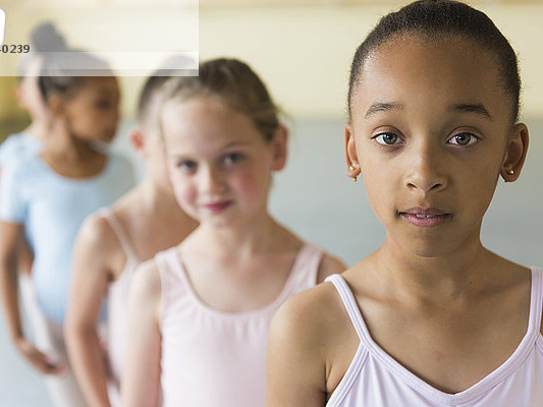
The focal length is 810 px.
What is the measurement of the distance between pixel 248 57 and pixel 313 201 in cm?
159

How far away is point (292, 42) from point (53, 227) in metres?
3.27

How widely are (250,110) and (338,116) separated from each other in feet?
11.8

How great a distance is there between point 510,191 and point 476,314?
8.70 feet

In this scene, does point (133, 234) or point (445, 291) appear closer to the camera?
point (445, 291)

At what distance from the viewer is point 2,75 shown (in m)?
4.97

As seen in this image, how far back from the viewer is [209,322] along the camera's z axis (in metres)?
1.06

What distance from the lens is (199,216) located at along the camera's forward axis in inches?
42.4

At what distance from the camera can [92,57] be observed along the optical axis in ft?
6.02

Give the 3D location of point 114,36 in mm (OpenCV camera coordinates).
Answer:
(-744, -795, 3850)

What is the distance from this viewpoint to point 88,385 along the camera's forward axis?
1.37m

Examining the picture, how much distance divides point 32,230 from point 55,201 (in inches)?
3.2

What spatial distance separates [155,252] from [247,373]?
0.35m

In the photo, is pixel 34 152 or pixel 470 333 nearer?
pixel 470 333

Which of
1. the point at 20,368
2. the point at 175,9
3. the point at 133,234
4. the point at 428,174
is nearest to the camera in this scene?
the point at 428,174

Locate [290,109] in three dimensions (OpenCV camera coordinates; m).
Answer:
(0.11, -0.55, 4.71)

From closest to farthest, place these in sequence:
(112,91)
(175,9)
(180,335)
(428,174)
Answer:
1. (428,174)
2. (180,335)
3. (112,91)
4. (175,9)

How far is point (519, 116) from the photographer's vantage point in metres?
0.77

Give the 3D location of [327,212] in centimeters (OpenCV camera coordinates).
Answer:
(22, 3, 325)

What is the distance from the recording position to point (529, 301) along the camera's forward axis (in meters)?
0.79

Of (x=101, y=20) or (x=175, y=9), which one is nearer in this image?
(x=175, y=9)

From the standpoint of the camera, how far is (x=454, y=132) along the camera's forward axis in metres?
0.69

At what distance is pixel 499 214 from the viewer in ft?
10.0
